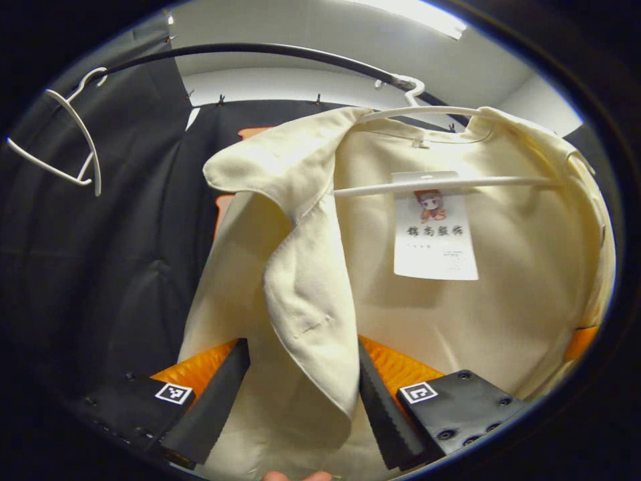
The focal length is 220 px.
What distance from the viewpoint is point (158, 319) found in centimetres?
59.2

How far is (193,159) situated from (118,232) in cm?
54.3

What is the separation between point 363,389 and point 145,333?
83.5cm

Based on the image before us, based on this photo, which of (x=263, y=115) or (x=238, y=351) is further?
(x=263, y=115)

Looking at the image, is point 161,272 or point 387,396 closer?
point 387,396

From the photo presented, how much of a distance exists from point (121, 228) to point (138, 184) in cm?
22.2

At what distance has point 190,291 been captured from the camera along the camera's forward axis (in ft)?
2.305

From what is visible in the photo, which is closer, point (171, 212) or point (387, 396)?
point (387, 396)

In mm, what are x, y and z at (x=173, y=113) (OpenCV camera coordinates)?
(-725, -755, 712)

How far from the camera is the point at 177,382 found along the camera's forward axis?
0.062m

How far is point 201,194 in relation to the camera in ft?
2.645

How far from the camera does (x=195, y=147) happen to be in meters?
0.843

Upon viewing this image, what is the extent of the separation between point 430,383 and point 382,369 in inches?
1.24

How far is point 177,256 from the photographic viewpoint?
2.340 feet

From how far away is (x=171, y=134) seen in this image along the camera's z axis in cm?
74.5

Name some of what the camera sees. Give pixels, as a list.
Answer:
- cream-coloured woollen coat (473, 300)
- white paper tag (435, 228)
- thin white plastic hanger (440, 184)
- curved black metal rail (287, 52)

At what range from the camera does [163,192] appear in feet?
2.425

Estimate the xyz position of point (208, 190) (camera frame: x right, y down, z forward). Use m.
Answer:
(-0.471, -0.245, 0.798)
